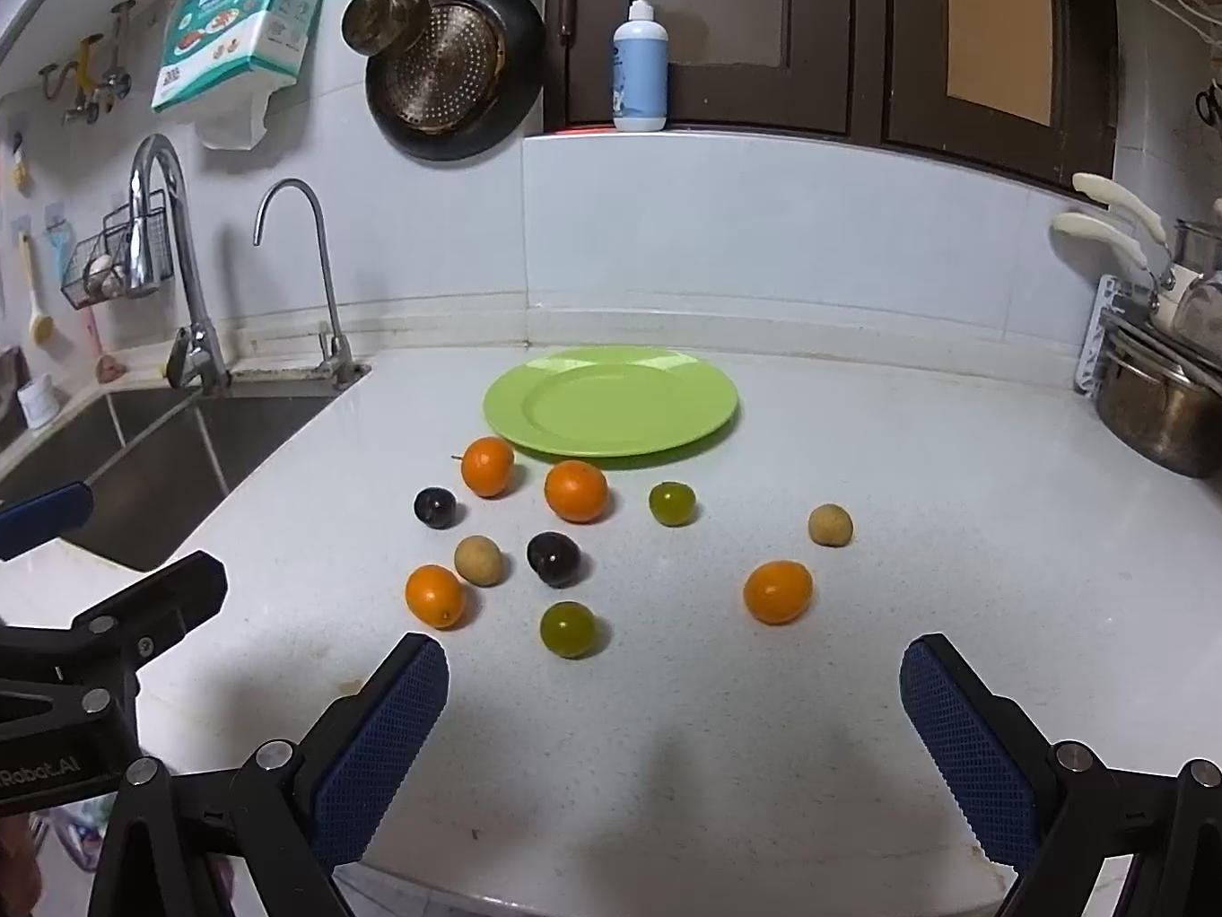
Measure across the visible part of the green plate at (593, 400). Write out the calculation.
Physical size ≈ 21.7 cm
Edges: (484, 401), (737, 401)
Apparent size = 737 − 484 = 253 px
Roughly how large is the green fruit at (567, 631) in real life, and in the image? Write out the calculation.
Physical size ≈ 2.7 cm
Edges: (567, 601), (567, 658)
Apparent size = 658 − 601 = 57 px
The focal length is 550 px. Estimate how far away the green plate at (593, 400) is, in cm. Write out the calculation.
Depth = focal length × physical size ÷ apparent size = 550 × 21.7 ÷ 253 = 47.2 cm
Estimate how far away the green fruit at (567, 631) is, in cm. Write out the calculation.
Depth = focal length × physical size ÷ apparent size = 550 × 2.7 ÷ 57 = 26.1 cm
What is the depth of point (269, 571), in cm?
28.7
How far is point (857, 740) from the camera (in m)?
0.216
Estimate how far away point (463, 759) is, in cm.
20.2
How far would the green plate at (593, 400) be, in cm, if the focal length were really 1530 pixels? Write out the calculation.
Depth = focal length × physical size ÷ apparent size = 1530 × 21.7 ÷ 253 = 131.2 cm
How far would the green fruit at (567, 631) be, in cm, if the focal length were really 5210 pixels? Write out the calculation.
Depth = focal length × physical size ÷ apparent size = 5210 × 2.7 ÷ 57 = 246.8 cm
